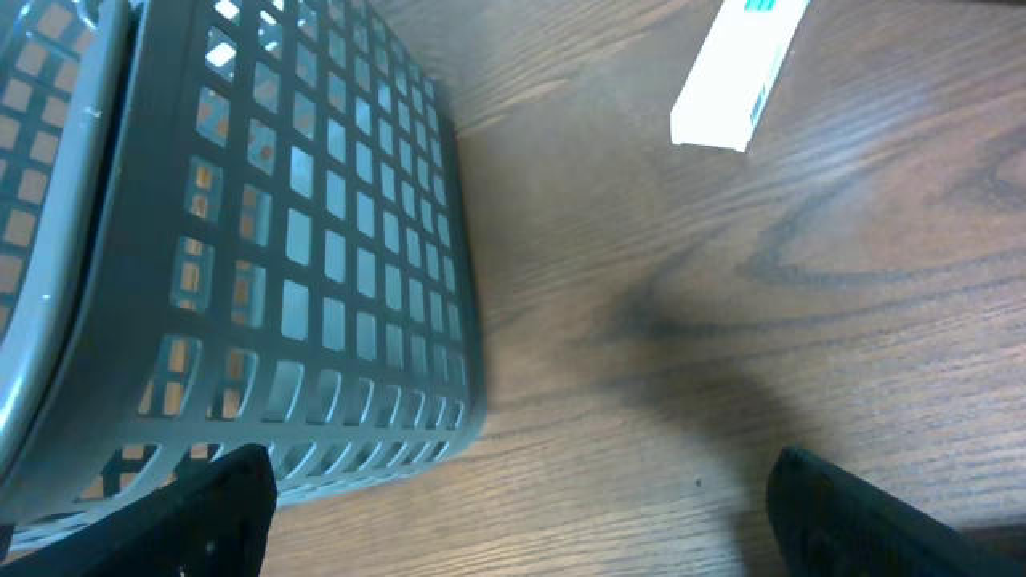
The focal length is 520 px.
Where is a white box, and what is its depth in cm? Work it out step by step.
Location: (738, 72)
Opposite edges: (699, 54), (773, 85)
Size in the image = √((773 − 699)² + (85 − 54)²) = 80 px
Actual size ≈ 5.3 cm
Depth = focal length × actual size ÷ size in the image = 520 × 5.3 ÷ 80 = 34.5 cm
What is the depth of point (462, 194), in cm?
44.0
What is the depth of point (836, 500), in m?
0.07
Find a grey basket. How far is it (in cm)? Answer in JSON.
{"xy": [290, 239], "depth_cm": 22.2}
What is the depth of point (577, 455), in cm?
32.9
